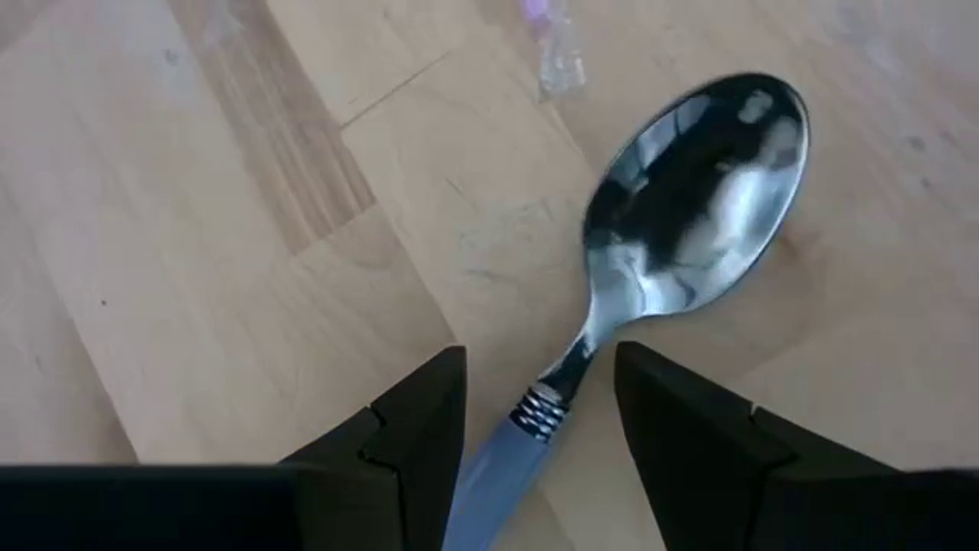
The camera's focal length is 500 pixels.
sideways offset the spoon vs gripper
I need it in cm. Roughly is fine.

It comes to 3 centimeters to the right.

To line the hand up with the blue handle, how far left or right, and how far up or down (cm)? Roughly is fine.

Shift 1 centimeter to the left and 2 centimeters down.

